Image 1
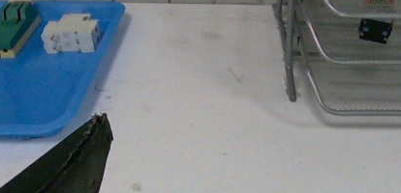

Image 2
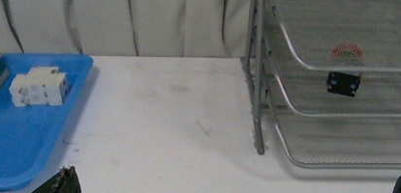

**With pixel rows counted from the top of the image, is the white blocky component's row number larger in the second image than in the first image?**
Yes.

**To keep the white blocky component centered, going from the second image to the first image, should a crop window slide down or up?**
Up.

